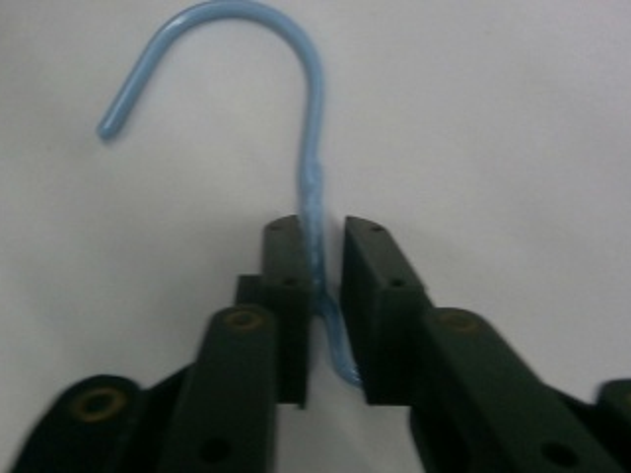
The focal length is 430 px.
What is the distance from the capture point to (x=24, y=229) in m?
0.107

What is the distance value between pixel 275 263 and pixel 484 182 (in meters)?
0.068

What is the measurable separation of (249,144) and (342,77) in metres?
0.031

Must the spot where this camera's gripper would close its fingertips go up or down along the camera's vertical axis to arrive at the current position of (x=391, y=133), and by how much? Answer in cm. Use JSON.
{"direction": "up", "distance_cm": 3.4}

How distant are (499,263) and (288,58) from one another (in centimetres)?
7.8

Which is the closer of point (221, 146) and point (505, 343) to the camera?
point (505, 343)

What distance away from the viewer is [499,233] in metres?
0.115

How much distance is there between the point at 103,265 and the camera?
0.352ft

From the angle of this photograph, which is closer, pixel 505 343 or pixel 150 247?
pixel 505 343

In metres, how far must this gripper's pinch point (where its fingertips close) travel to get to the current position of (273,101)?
0.044

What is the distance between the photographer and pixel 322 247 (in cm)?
10.8

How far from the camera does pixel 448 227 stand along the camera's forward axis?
114mm

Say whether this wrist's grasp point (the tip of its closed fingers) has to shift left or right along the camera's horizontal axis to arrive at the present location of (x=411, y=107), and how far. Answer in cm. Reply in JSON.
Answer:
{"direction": "right", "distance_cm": 2.6}

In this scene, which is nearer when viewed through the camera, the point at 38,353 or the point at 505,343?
the point at 505,343

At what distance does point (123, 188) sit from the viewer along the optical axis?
0.110 meters

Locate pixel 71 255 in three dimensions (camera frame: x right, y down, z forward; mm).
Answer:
(-64, 5, 107)

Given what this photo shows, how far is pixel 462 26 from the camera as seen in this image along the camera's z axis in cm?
12.0

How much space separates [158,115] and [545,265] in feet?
0.357

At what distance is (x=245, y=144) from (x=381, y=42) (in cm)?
4.7

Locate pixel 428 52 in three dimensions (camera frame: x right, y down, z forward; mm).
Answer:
(31, -50, 119)

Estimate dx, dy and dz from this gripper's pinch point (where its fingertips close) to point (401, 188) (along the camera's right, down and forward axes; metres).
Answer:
(0.023, -0.019, 0.002)

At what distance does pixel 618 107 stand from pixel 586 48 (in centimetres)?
1.8

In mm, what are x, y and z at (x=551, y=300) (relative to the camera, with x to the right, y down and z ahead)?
(60, 16, 115)

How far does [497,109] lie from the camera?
119mm

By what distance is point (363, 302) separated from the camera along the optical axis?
3.06 inches
